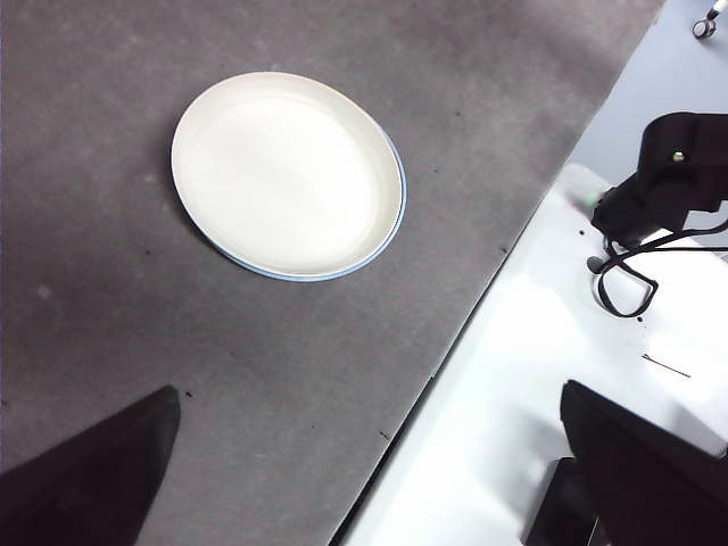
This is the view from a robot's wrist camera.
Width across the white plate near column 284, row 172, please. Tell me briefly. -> Just about 8.5 inches.
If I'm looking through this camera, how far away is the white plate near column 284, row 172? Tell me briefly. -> Looks like 19.0 inches.
